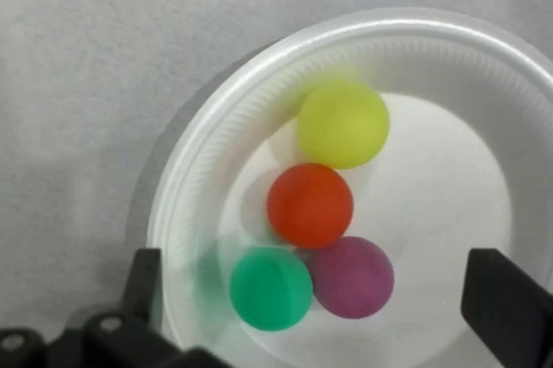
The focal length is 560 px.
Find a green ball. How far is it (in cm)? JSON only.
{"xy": [269, 290], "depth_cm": 25.7}
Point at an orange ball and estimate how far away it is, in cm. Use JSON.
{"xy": [311, 206], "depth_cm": 25.1}
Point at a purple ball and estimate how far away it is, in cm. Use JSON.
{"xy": [357, 278], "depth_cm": 25.7}
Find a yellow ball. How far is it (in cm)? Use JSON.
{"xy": [345, 121], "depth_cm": 24.2}
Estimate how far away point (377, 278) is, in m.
0.257
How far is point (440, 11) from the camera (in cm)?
24.0
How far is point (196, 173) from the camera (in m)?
0.253
